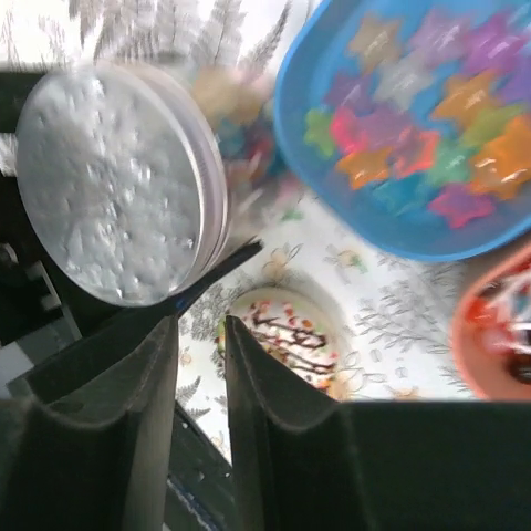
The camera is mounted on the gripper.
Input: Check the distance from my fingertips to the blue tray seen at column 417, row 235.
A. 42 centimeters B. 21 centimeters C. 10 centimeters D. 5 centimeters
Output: C. 10 centimeters
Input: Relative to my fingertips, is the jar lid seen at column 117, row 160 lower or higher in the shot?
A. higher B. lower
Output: A. higher
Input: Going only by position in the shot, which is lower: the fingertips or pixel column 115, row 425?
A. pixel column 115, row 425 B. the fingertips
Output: A. pixel column 115, row 425
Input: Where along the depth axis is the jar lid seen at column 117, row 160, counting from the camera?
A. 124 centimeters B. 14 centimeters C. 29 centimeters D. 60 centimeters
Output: B. 14 centimeters
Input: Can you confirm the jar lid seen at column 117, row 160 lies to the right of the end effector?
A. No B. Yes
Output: A. No
